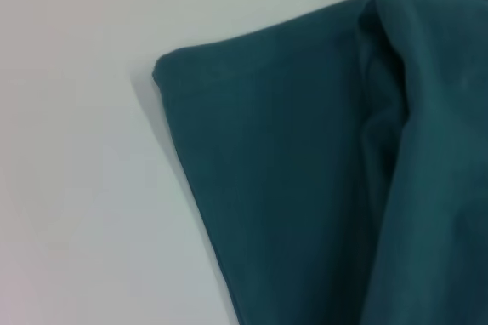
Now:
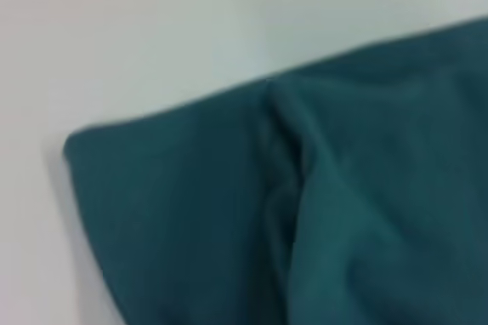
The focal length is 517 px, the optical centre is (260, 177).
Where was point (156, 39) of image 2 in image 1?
out of view
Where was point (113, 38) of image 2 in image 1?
out of view
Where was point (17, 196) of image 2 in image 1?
[106, 127]
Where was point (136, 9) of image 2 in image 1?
out of view
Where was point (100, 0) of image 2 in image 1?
out of view
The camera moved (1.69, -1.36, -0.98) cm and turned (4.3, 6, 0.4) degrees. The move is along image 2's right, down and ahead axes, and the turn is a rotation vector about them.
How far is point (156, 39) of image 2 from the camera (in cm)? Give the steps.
Same point in image 1: out of view, so can't triangulate
Estimated depth ≈ 29.1 cm
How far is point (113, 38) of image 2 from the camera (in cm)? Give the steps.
Same point in image 1: out of view, so can't triangulate
Estimated depth ≈ 28.9 cm
